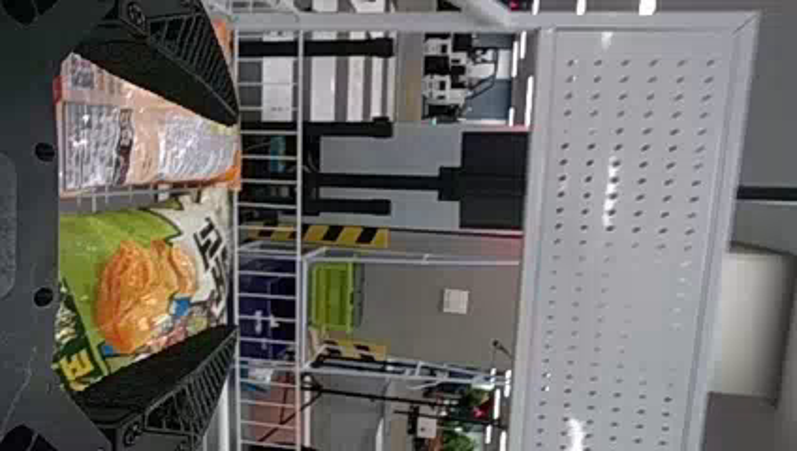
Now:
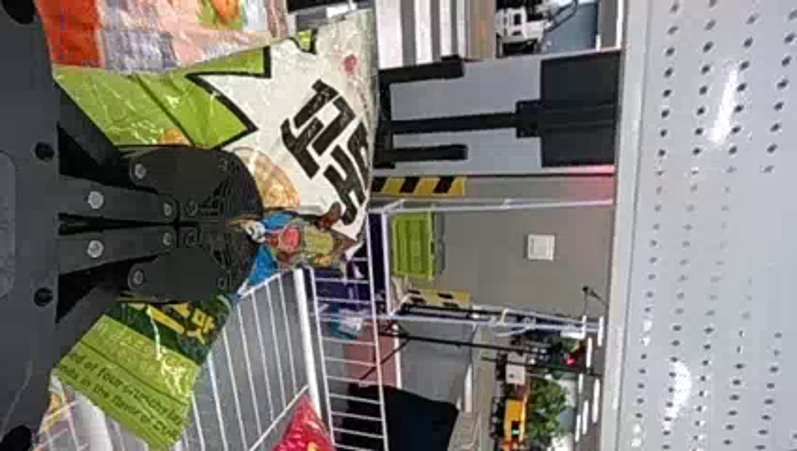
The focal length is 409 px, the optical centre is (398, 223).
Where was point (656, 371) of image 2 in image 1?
[552, 430]
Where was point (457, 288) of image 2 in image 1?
[374, 339]
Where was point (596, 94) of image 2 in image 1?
[510, 168]
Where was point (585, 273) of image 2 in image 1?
[495, 327]
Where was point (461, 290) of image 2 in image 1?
[378, 342]
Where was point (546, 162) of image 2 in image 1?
[463, 223]
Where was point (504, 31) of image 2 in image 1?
[430, 94]
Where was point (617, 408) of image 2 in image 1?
out of view
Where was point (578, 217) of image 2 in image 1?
[489, 274]
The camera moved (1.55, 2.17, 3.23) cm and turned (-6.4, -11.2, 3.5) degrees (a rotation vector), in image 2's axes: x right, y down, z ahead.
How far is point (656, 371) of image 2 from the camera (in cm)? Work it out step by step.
In image 1: (552, 430)
Lens distortion: small
With the camera's turn undone = (552, 430) rotated by (6.4, 11.2, -3.5) degrees = (653, 380)
Disparity in y = 380 − 371 = 9 px, too small to triangulate
Depth ≈ 38.7 cm
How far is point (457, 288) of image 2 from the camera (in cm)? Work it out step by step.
In image 1: (374, 339)
Lens distortion: small
With the camera's turn undone = (374, 339) rotated by (6.4, 11.2, -3.5) degrees = (460, 290)
Disparity in x = 460 − 457 = 3 px, too small to triangulate
Depth ≈ 224.3 cm
